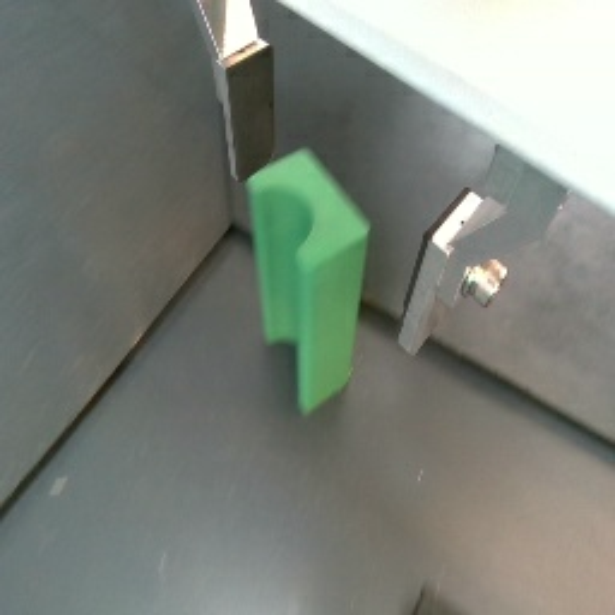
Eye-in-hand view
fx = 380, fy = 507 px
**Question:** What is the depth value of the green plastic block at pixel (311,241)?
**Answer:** About 17.0 centimetres.

